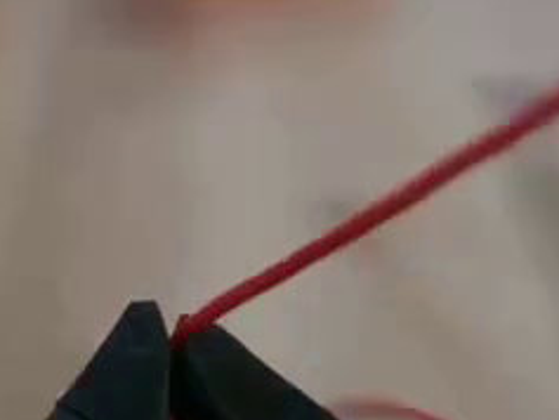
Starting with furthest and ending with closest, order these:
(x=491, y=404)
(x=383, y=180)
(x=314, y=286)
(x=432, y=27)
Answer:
(x=432, y=27)
(x=383, y=180)
(x=314, y=286)
(x=491, y=404)

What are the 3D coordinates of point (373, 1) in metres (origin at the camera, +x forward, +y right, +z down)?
(0.312, 0.034, -0.081)

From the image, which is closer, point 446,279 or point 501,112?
point 446,279

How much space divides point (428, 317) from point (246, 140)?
0.281 ft

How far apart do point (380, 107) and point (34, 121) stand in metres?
0.125

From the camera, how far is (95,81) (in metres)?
0.290

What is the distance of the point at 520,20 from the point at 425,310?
0.128m

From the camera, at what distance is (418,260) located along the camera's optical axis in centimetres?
23.9

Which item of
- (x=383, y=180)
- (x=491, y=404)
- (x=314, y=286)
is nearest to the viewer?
(x=491, y=404)

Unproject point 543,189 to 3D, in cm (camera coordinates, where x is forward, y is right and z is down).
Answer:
(25.4, 7.7, -0.6)

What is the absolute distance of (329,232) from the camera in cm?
24.5

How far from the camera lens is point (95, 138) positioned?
272mm

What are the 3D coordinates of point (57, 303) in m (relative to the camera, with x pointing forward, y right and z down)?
(0.230, -0.069, 0.029)

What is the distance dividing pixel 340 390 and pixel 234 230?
61 mm

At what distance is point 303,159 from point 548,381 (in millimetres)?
98

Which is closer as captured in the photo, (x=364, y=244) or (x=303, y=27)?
(x=364, y=244)

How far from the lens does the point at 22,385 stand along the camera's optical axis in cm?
21.3

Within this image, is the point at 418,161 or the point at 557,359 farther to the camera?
the point at 418,161

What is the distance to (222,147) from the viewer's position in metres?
0.268

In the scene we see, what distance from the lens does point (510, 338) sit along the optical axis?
22.4 cm

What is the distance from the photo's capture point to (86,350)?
22.0 centimetres

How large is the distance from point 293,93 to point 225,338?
7.67 inches

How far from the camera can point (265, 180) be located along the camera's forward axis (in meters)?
0.259
